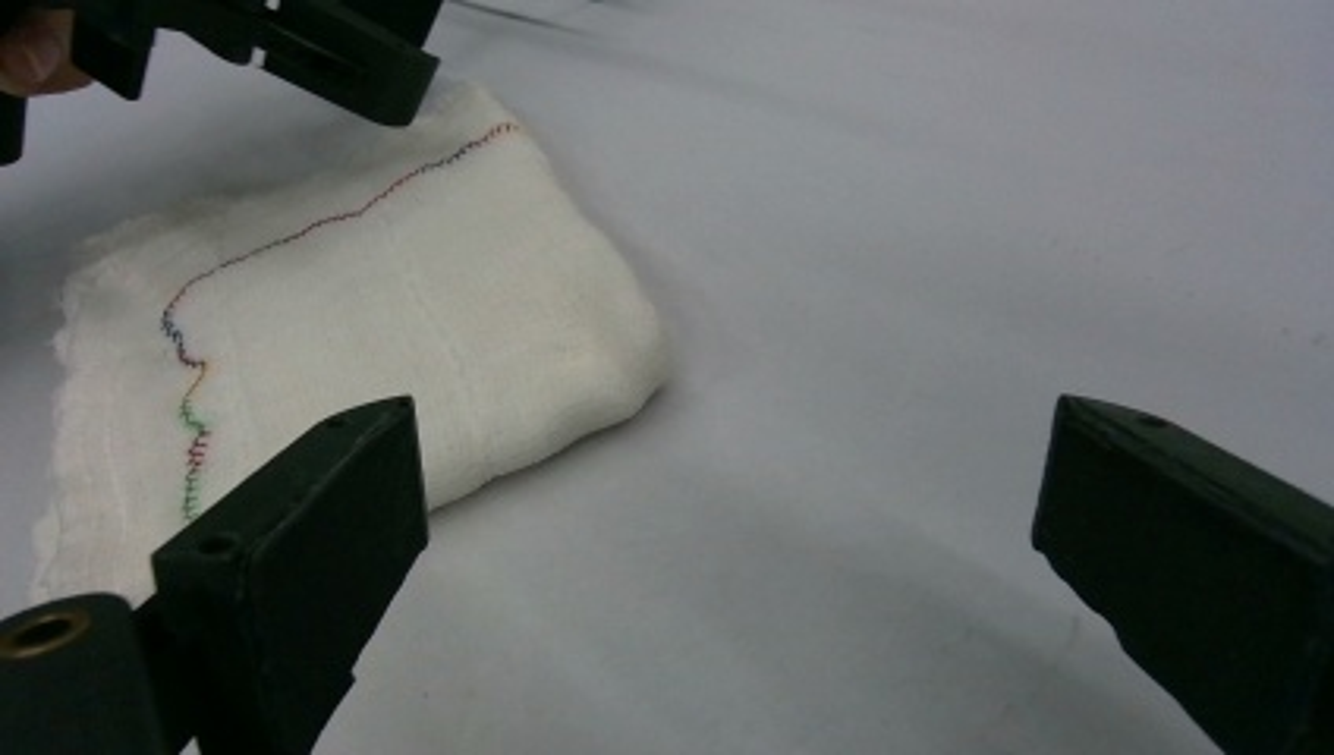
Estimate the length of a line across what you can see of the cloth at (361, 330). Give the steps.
True span ≈ 16.0 cm
Endpoints: (54, 459), (600, 232)
Span in the image = √((600 - 54)² + (459 - 232)²) = 591 px
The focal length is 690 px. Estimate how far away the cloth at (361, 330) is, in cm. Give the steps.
Distance = focal length · true span / span in the image = 690 · 16.0 / 591 = 18.7 cm
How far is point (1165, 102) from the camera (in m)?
0.182
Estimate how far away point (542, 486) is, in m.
0.150
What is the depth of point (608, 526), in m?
0.141
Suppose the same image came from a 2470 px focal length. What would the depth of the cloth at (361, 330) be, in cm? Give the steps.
Distance = focal length · true span / span in the image = 2470 · 16.0 / 591 = 66.9 cm
